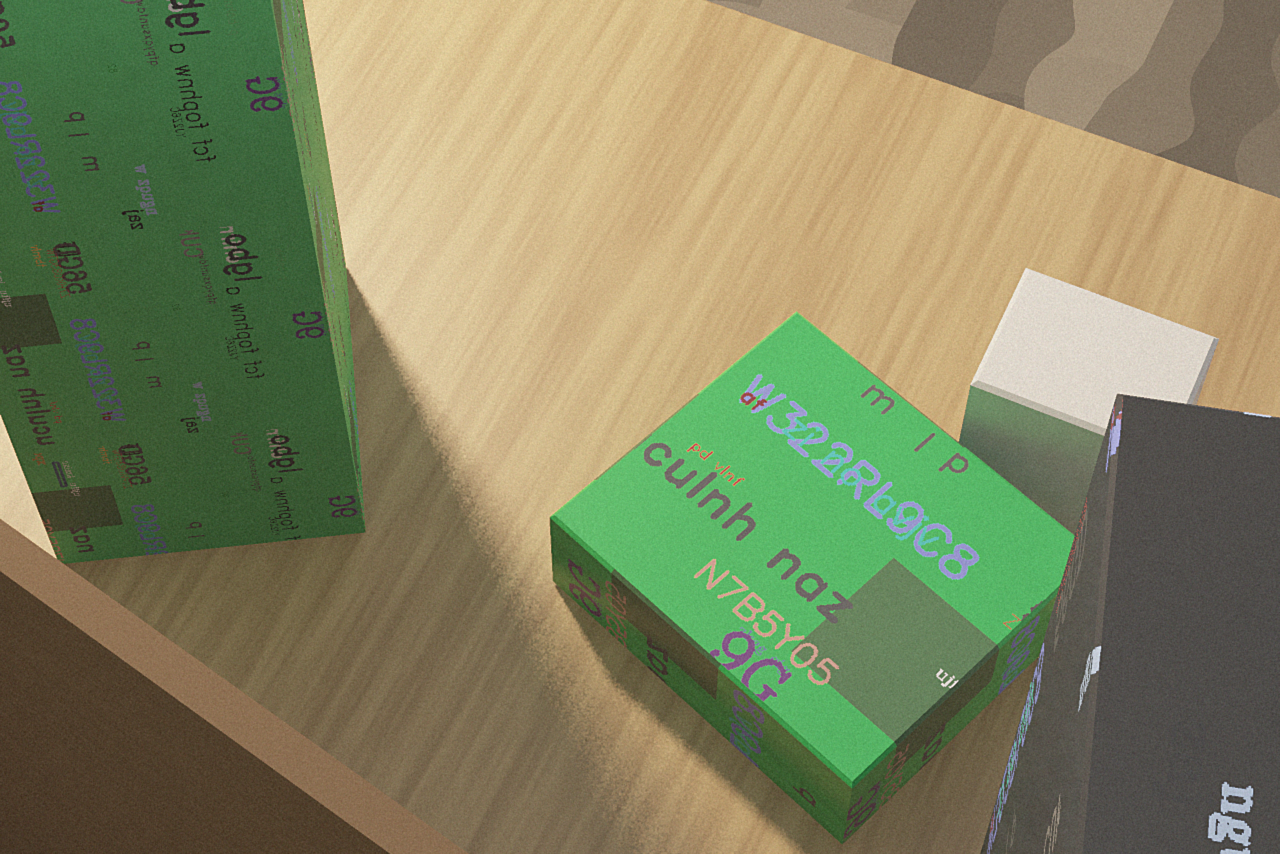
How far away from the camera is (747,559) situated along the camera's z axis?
0.486 meters

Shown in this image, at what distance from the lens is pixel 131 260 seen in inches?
17.06

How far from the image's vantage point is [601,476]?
496mm

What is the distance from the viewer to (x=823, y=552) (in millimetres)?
487

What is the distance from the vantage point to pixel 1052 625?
0.392m

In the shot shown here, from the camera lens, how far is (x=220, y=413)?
1.563ft

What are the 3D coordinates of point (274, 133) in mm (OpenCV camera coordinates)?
(-59, -48, 410)

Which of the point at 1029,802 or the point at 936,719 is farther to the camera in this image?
the point at 936,719

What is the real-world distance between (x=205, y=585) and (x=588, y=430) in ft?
0.283

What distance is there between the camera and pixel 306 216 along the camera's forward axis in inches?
16.89

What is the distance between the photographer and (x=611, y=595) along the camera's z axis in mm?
493

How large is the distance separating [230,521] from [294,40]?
0.114 m

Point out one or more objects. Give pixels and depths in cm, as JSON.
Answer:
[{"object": "box", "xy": [815, 571], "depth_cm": 48.5}]

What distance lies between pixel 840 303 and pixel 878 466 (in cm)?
6.5

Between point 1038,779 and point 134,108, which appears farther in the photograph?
point 134,108

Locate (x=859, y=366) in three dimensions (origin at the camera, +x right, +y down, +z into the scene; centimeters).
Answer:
(4.4, -1.2, 51.0)

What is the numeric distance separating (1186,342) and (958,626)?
7.4 centimetres

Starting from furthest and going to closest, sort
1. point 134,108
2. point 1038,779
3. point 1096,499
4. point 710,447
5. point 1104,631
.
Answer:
point 710,447 → point 134,108 → point 1038,779 → point 1096,499 → point 1104,631
